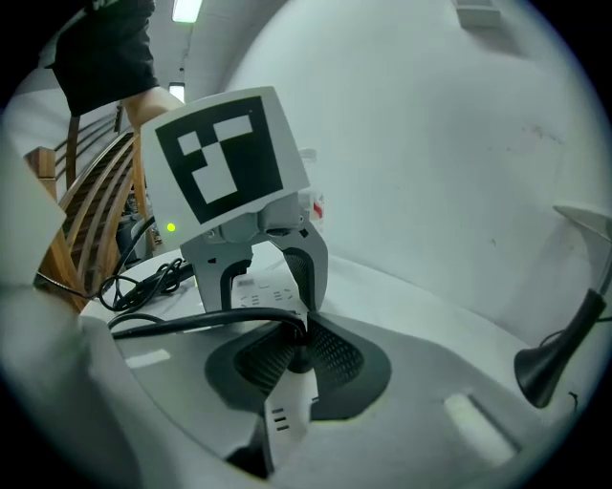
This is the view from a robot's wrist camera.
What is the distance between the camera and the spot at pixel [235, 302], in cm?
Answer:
About 16.5 centimetres.
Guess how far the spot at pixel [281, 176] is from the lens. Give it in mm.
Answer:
About 87 millimetres.
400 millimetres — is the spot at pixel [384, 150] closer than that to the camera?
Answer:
Yes.
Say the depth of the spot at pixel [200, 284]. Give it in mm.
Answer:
About 111 millimetres.
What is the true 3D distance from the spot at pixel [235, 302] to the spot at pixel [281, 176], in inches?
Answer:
About 6.3 inches.
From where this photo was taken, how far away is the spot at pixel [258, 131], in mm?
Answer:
About 69 millimetres.
